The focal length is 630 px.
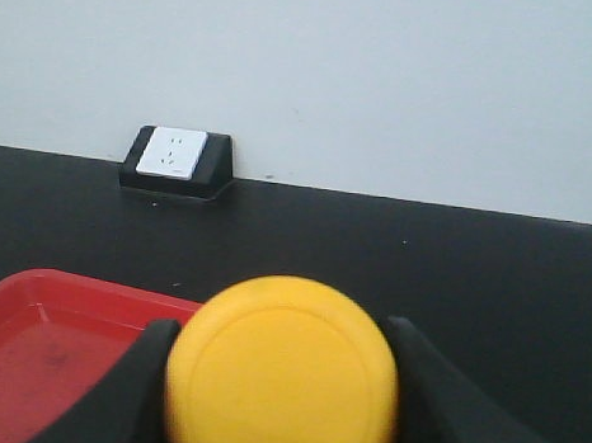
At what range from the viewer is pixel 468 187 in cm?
86.5

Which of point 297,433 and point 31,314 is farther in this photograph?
point 31,314

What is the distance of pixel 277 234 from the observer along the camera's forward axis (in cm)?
79.7

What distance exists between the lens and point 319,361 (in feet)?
0.336

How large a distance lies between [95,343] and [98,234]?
23.5 centimetres

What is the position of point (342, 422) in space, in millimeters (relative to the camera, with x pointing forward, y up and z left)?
(100, -31, -7)

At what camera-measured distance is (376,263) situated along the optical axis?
73.5cm

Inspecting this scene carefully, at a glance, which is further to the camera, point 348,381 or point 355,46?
point 355,46

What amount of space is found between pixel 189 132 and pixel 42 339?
42.9cm

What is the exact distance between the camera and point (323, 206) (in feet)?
2.858

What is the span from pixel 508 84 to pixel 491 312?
30.6 cm

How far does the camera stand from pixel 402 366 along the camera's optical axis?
0.102 metres

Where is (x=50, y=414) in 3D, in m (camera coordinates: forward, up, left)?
(0.505, -0.154, 0.196)

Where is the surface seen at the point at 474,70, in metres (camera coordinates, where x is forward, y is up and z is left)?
(0.796, 0.189, -0.223)

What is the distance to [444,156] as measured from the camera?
85.7 cm

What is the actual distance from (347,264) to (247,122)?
0.997 feet

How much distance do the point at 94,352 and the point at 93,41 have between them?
21.64 inches

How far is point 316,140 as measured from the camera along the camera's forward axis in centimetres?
90.2

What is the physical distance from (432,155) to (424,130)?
3.7cm

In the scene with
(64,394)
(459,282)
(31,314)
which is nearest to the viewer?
(64,394)

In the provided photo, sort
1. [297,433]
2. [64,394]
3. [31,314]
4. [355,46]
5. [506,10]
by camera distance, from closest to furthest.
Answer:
1. [297,433]
2. [64,394]
3. [31,314]
4. [506,10]
5. [355,46]

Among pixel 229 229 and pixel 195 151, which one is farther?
pixel 195 151

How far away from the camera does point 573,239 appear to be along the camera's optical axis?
0.796 meters
